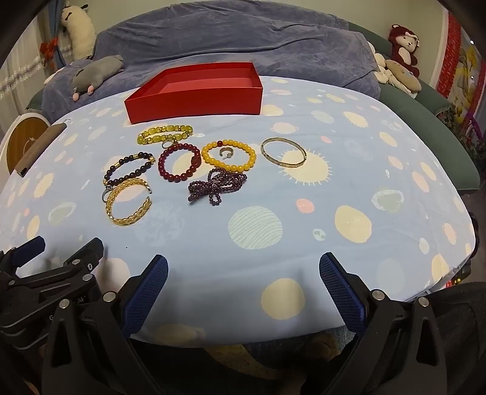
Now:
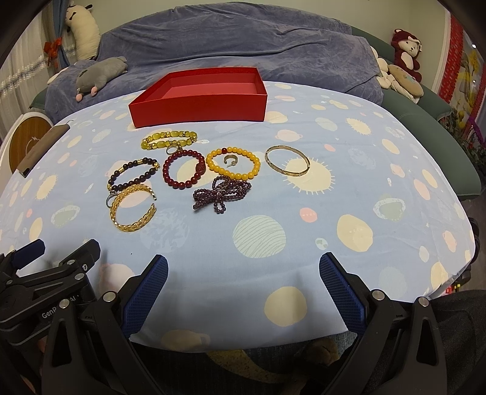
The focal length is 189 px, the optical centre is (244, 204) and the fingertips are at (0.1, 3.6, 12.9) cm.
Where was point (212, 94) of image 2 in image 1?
[207, 89]
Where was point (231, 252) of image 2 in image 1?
[227, 244]
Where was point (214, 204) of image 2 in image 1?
[209, 196]
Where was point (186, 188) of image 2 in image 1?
[182, 181]
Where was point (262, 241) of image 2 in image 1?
[258, 232]
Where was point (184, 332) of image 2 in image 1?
[179, 327]
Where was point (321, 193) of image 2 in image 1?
[318, 184]
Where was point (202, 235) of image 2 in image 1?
[197, 227]
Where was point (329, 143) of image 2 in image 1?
[325, 135]
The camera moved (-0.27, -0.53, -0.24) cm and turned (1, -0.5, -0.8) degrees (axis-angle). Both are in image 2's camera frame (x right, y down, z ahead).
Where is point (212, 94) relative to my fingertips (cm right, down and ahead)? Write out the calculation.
Same point in image 1: (207, 89)
Lens distortion: too large to triangulate
Estimated depth ≈ 25.4 cm
Right of the camera ≈ -4.9 cm
Down from the camera ≈ -17.0 cm
Offset = (right, down, depth) − fingertips = (-4.9, -17.0, 25.4) − (0.1, 3.6, 12.9) = (-5.0, -20.6, 12.5) cm
Between the fingers? no
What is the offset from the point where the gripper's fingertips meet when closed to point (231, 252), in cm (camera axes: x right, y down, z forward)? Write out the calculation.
Same point in image 1: (227, 244)
Lens distortion: small
Without the rotation = (227, 244) rotated by (-1, 0.5, 0.8) degrees = (228, 247)
Disparity in y = 247 − 252 = -5 px, too small to triangulate
Estimated depth ≈ 16.0 cm
Right of the camera = (x − centre x) × depth / focal length = (231 − 244) × 16.0 / 189 = -1.1 cm
Down from the camera = (y − centre y) × depth / focal length = (252 − 204) × 16.0 / 189 = 4.1 cm
Offset = (right, down, depth) − fingertips = (-1.1, 4.1, 16.0) − (0.1, 3.6, 12.9) = (-1.2, 0.5, 3.1) cm
Between the fingers? no
